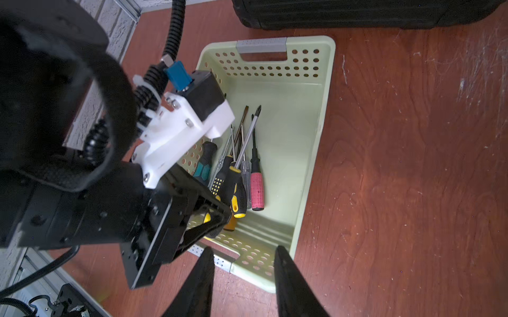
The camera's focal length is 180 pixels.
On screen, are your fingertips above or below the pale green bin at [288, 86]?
below
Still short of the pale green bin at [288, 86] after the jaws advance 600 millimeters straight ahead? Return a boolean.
false
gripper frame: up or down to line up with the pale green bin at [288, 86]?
up
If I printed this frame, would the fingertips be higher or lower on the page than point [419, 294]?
higher
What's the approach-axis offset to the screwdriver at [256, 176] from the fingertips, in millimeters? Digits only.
182
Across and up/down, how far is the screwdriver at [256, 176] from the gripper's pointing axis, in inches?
right 0.5 and down 2.7
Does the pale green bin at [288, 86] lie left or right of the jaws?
right
